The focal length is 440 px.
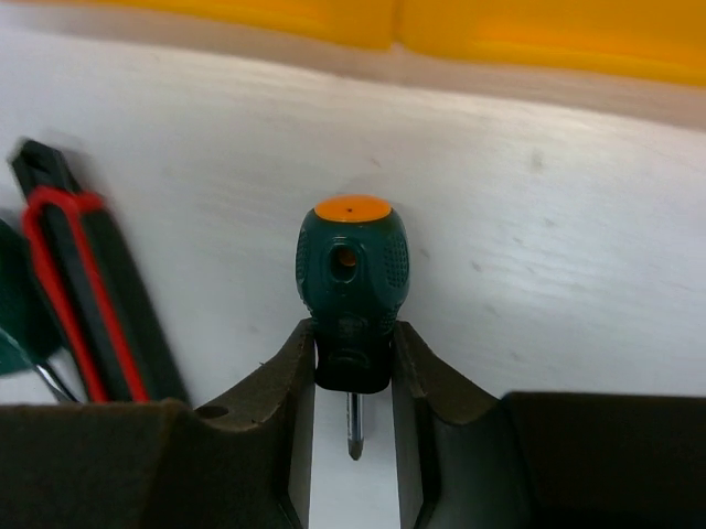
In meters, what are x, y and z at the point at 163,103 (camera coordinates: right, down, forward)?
(-0.065, -0.055, 0.143)

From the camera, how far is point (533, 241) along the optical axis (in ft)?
0.461

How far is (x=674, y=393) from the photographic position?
148 millimetres

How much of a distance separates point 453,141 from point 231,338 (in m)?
0.106

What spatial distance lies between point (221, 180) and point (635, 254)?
138 millimetres

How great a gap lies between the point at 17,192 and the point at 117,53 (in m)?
0.065

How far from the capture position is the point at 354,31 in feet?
0.333

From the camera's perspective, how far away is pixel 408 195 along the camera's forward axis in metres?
0.141

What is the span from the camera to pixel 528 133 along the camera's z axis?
0.434ft

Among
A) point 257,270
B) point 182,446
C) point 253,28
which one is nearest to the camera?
point 182,446

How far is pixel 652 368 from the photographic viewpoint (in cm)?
14.7

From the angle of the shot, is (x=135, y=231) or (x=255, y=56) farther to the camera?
(x=135, y=231)

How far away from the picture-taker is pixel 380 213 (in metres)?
0.123

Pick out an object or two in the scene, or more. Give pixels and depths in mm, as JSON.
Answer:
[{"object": "green-handled screwdriver", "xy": [351, 277], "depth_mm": 120}]

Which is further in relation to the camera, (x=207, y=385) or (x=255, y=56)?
(x=207, y=385)

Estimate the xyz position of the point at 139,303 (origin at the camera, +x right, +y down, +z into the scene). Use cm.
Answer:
(-7.9, 1.3, 15.5)

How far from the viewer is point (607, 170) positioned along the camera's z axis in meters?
0.132

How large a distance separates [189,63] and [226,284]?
0.075 meters
